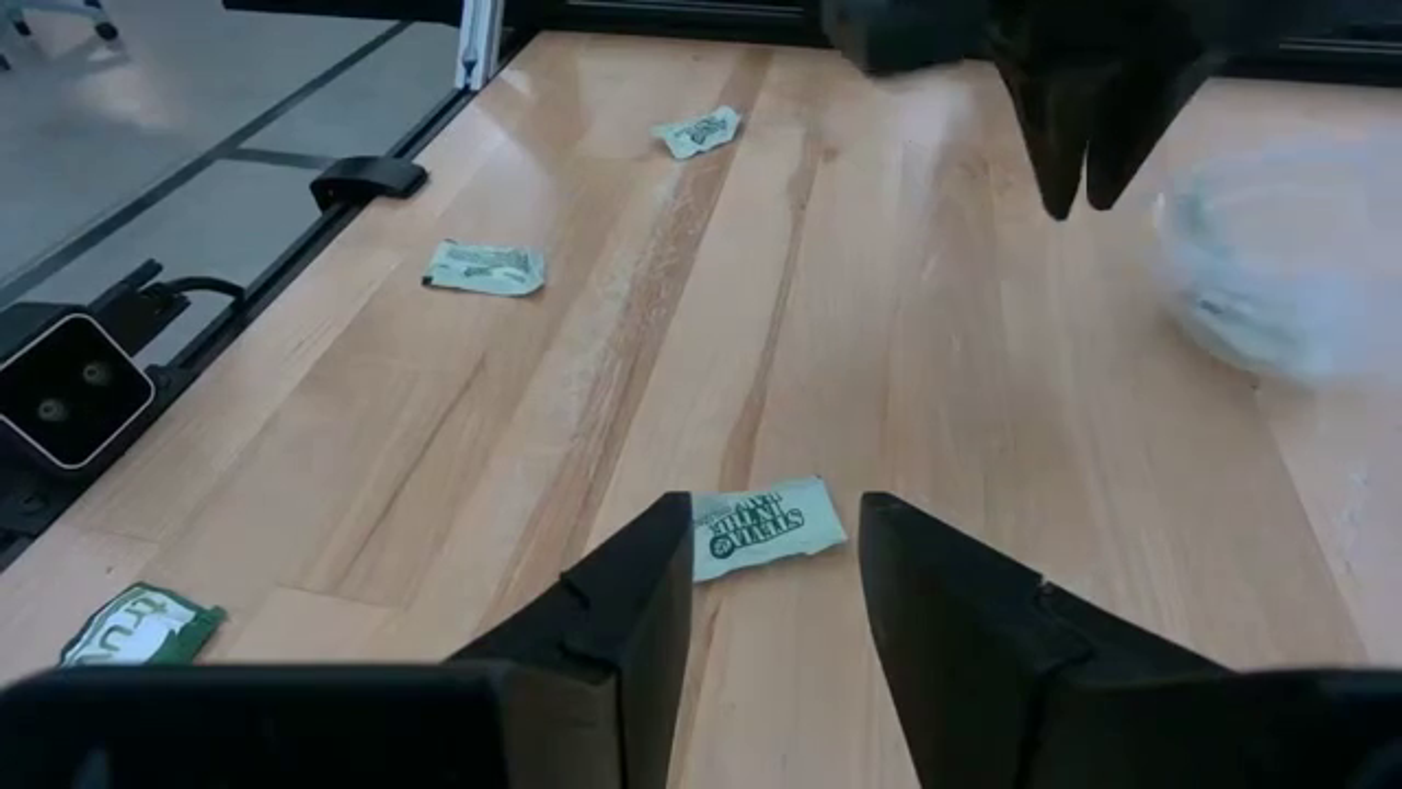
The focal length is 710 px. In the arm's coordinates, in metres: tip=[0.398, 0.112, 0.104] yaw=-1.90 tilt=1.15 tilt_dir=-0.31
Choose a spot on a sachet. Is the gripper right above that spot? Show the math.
Sachet: pixel (765, 527)
Spot straight below the gripper: (761, 765)
Error right in the image: about 0.005 m
Error up in the image: about 0.072 m
Image right, in the arm's axes = (cos(yaw), sin(yaw)) = (cos(-1.90), sin(-1.90)) = (-0.323, -0.946)
Image up, in the arm's axes = (-sin(yaw), cos(yaw)) = (0.946, -0.323)
Move = error right * image right + error up * image up = 0.005 * (-0.323, -0.946) + 0.072 * (0.946, -0.323) = (0.066, -0.028) m
Target = tip + move = (0.398, 0.112) + (0.066, -0.028) = (0.464, 0.084) m
Length of the move = sqrt(0.066^2 + (-0.028)^2) = 0.072 m
Lined up (within 0.02 m)? 0.072 >= 0.02, so no
